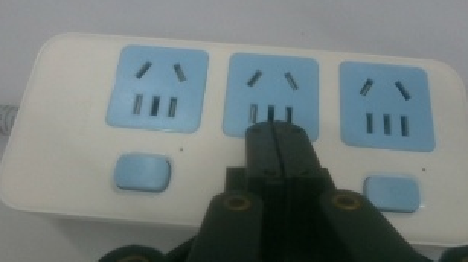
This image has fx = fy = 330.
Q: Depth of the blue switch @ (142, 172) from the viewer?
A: Looks like 109 mm.
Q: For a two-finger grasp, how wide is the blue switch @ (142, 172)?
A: 13 mm, roughly.
